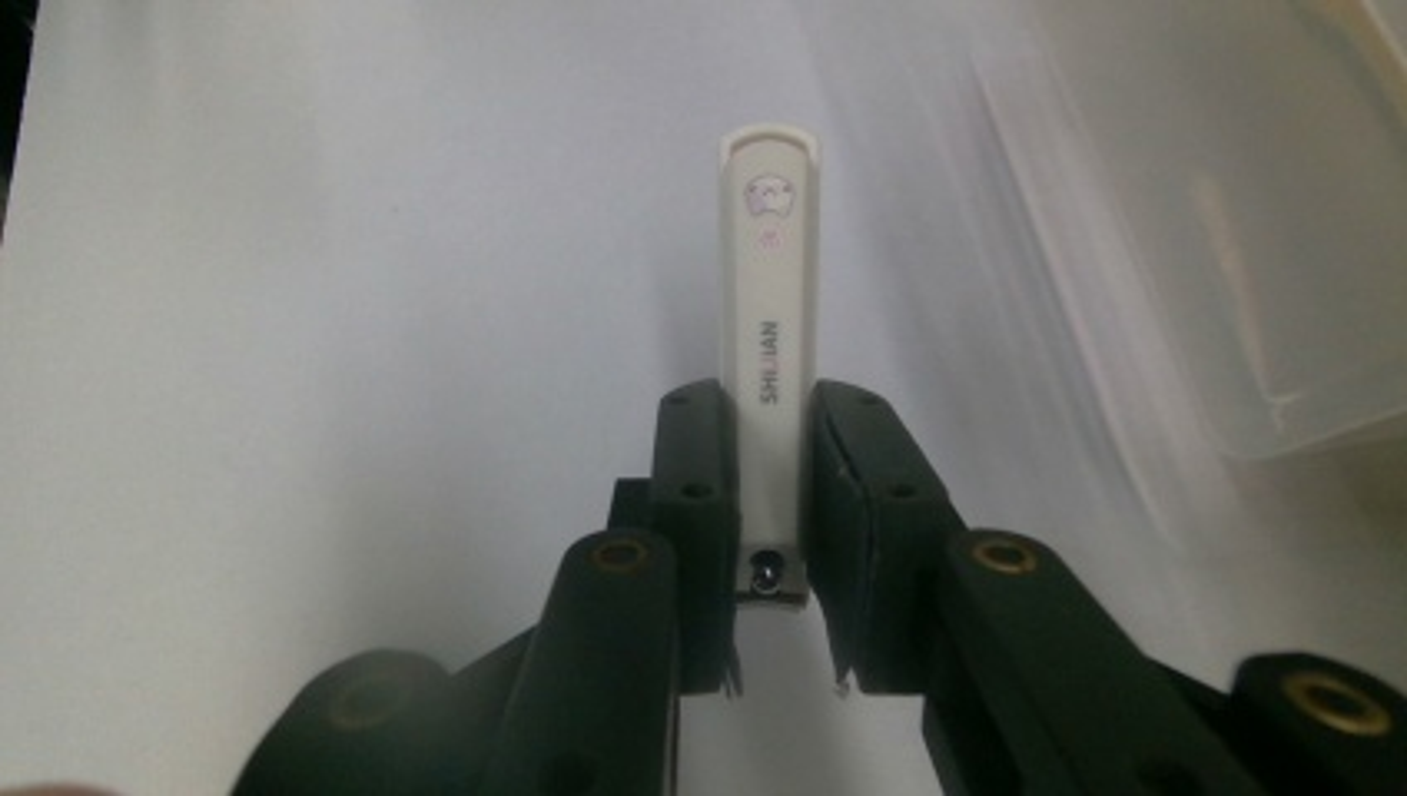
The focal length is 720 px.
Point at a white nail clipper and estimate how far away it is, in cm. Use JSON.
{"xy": [768, 170], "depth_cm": 8.8}
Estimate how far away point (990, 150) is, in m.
0.172
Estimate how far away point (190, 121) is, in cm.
18.9
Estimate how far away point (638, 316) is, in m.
0.164
